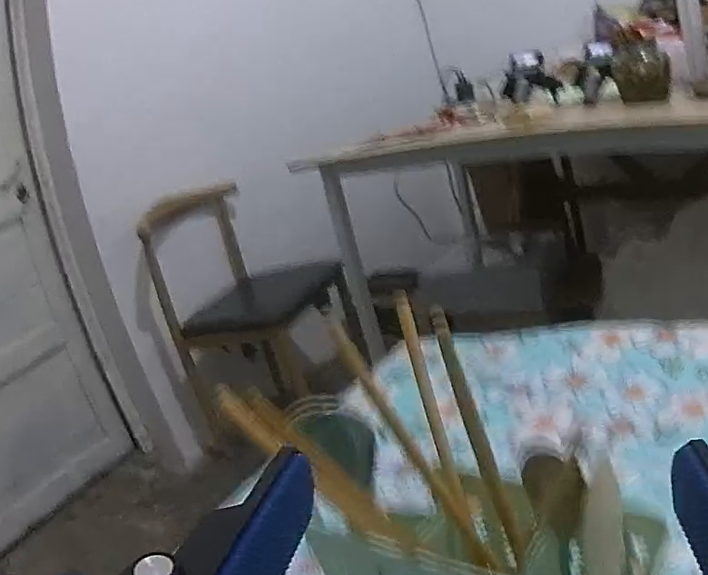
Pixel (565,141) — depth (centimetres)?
About 84.8 cm.
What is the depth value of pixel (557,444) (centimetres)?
Pixel (557,444) sits about 46.1 cm away.
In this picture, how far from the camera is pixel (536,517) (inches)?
9.1 in.
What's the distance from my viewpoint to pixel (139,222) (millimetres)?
I'd say 1492 mm.
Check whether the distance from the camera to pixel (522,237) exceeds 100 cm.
yes
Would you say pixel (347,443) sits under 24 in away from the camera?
yes
